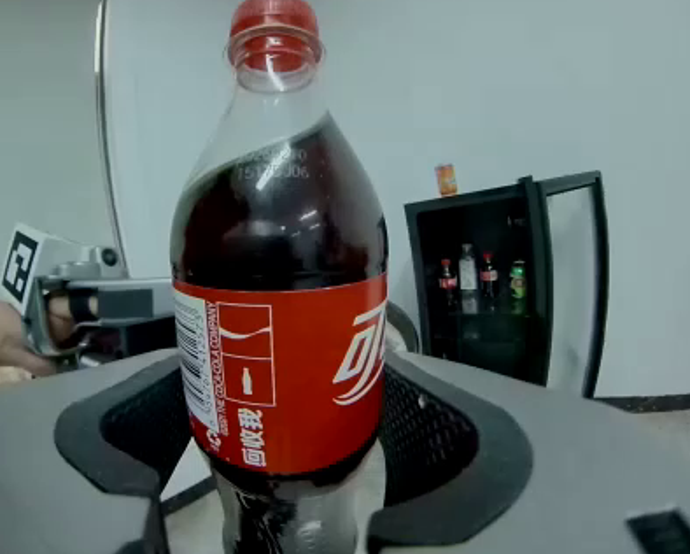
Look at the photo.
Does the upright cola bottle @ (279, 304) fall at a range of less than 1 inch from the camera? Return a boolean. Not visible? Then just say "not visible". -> False.
